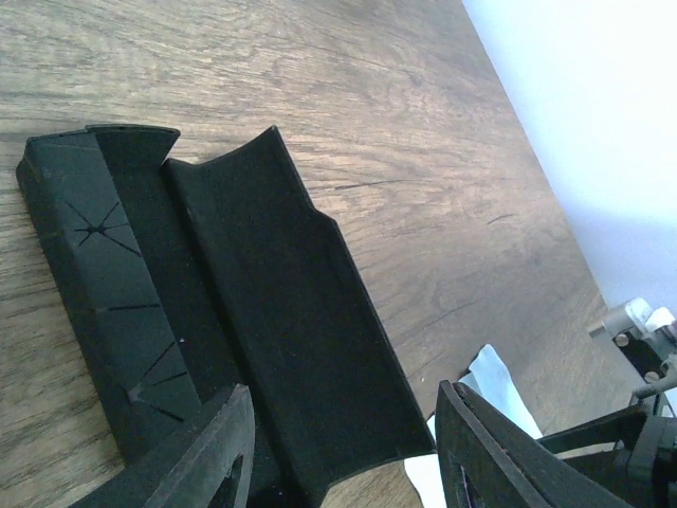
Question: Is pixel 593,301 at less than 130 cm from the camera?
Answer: yes

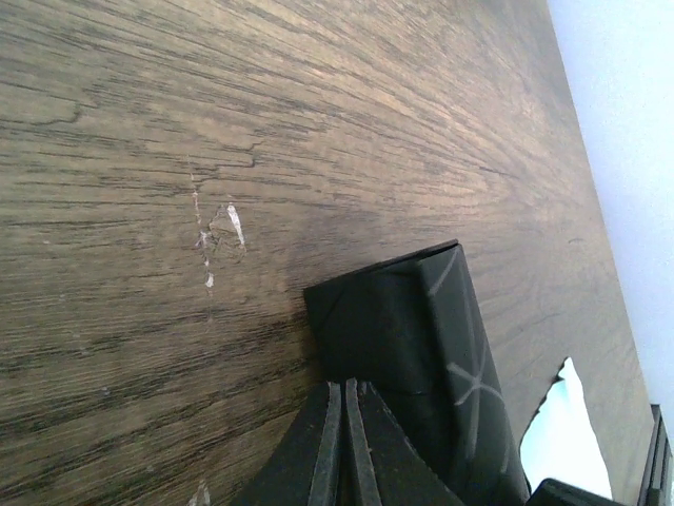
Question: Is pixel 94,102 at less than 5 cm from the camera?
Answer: no

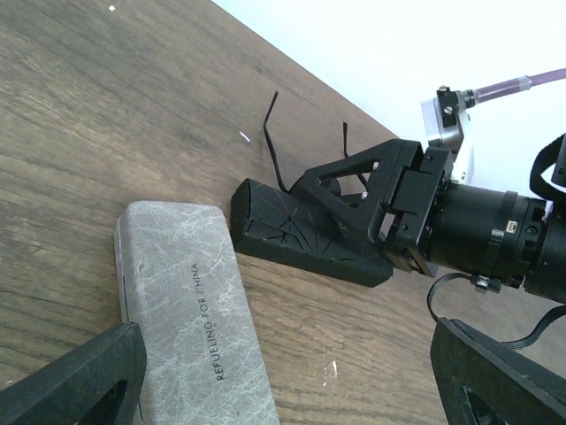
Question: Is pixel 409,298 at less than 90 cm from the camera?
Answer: yes

